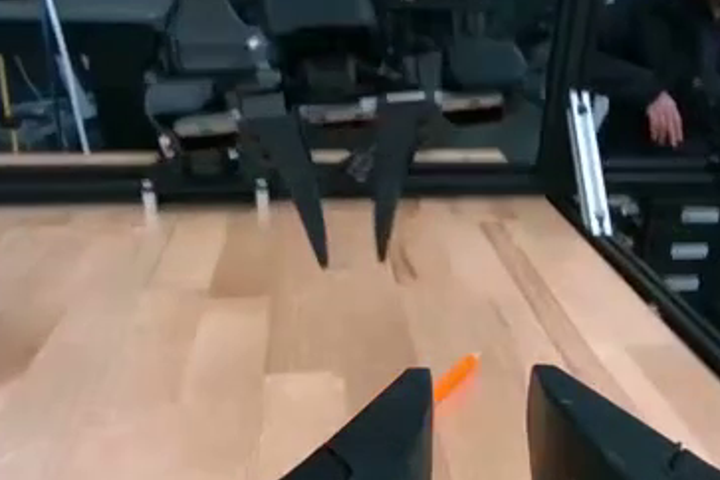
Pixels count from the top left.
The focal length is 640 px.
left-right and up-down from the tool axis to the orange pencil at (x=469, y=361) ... right: 0.017 m and down: 0.128 m
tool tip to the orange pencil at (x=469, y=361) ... 0.302 m
